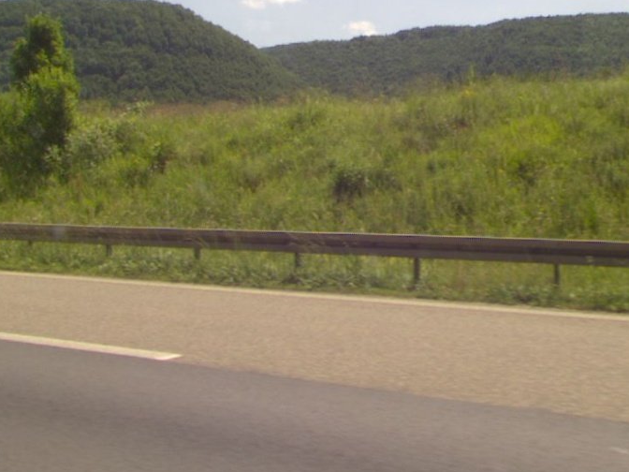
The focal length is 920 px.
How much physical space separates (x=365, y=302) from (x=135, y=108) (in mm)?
13586

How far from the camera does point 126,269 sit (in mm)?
15281

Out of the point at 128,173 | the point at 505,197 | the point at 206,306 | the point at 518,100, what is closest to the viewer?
the point at 206,306

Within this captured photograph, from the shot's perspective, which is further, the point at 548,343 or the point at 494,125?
the point at 494,125

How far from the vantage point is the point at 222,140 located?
21522mm

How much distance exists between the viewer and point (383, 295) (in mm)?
12437

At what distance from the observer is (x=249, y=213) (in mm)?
18617

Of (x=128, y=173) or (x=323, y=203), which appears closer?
(x=323, y=203)

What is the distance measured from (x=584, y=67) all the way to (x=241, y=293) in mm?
11906

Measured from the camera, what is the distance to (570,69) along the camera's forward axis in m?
19.1

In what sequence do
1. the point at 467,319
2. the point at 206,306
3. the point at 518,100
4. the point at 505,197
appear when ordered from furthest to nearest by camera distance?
the point at 518,100 > the point at 505,197 > the point at 206,306 > the point at 467,319

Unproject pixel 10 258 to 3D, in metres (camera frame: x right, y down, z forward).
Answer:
(-5.46, 0.37, 16.80)

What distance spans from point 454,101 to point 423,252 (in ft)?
26.2

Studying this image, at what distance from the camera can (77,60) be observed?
38946 millimetres

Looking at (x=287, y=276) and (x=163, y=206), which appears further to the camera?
(x=163, y=206)

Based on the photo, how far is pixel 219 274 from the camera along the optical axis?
14.2m

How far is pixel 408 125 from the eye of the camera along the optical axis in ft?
65.1

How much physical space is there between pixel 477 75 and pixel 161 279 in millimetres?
9071

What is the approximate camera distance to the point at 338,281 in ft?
42.9

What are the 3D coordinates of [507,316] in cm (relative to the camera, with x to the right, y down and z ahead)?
(224, 88, 1064)

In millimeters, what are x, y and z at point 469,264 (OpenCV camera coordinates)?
(2168, 379, 12822)

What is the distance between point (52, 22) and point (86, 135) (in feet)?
56.7

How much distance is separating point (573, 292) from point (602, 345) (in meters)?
2.95
